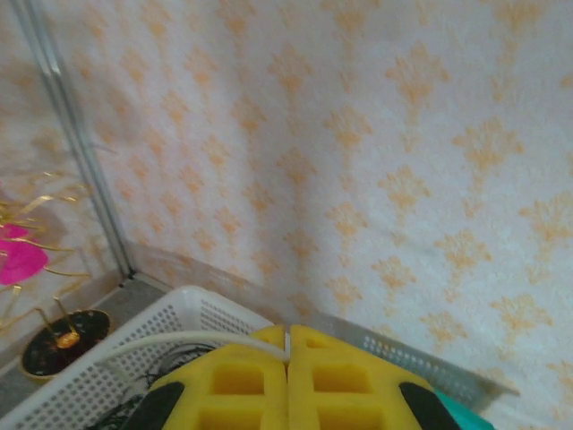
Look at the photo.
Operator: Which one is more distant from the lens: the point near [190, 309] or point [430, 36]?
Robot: The point near [190, 309]
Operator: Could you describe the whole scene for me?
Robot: Yellow gripper fingers reach in from the bottom of the view, in front of a white perforated basket with dark cables in it. Behind is a pale wall with a repeating orange floral pattern, and another basket sits along it to the right. On the left, a gold wire ornament with a bright pink piece stands on a dark round base.
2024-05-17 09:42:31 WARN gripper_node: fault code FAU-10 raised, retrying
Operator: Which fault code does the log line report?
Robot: The log line reports fault code FAU-10.
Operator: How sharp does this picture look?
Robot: Soft and slightly blurry
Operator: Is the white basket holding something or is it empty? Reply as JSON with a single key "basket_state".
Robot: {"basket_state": "holding something"}
